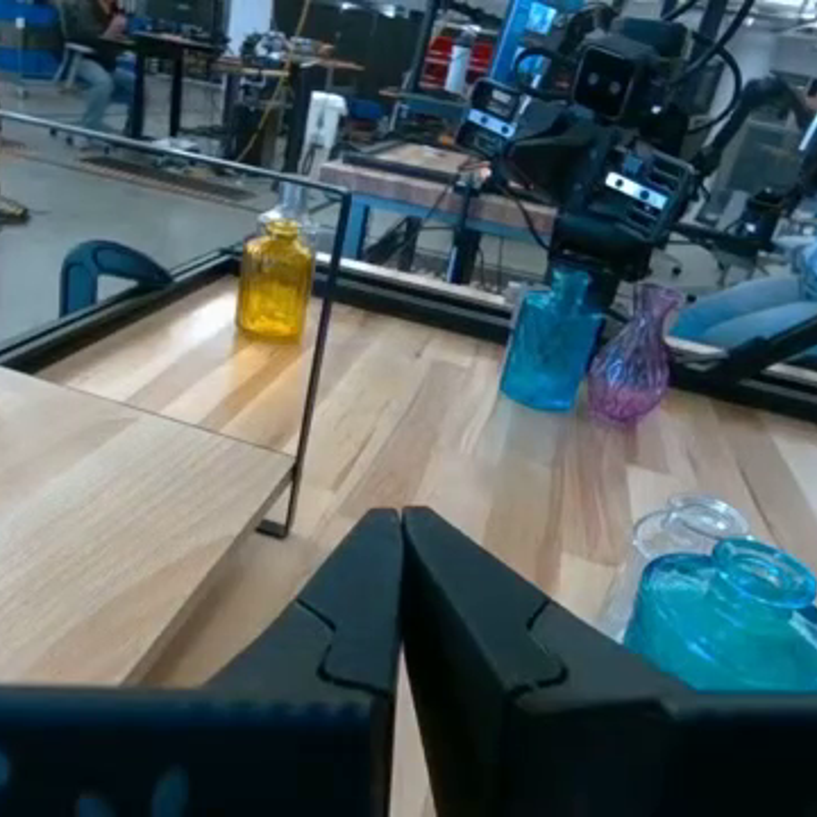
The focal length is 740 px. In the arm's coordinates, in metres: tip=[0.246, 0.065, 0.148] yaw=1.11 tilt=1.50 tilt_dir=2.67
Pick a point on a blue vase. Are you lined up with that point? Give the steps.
Blue vase: at (729, 627)
Where the gripper would land if lowered vertically: below the image
Offset right in the image ≈ 0.133 m
Offset up in the image ≈ 0.101 m
Image right, in the arm's axes = (cos(yaw), sin(yaw)) = (cos(1.11), sin(1.11)) = (0.445, 0.896)
Image up, in the arm's axes = (-sin(yaw), cos(yaw)) = (-0.896, 0.445)
Move = offset right * image right + offset up * image up = 0.133 * (0.445, 0.896) + 0.101 * (-0.896, 0.445) = (-0.031, 0.164) m
Goal = tip + move = (0.246, 0.065) + (-0.031, 0.164) = (0.215, 0.229) m
Distance to move = sqrt((-0.031)^2 + 0.164^2) = 0.167 m
Lined up (within 0.02 m)? 0.167 >= 0.02, so no
